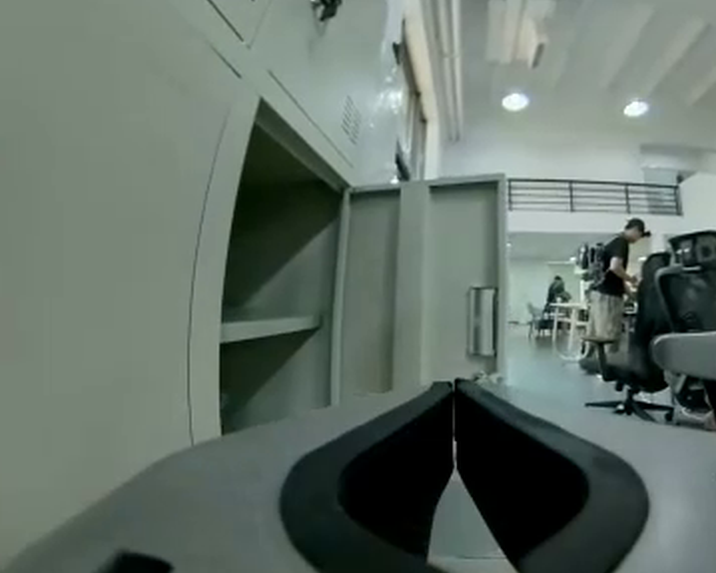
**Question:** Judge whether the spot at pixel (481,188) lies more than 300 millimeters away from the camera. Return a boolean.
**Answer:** True

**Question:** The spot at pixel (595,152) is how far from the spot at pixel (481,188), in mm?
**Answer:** 6868 millimeters

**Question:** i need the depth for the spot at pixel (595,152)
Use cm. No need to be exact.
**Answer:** 461 centimeters

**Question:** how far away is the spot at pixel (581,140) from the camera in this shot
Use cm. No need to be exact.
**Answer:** 472 centimeters

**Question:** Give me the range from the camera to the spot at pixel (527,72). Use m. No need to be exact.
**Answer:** 3.85 meters

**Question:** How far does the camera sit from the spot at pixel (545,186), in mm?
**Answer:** 5085 millimeters

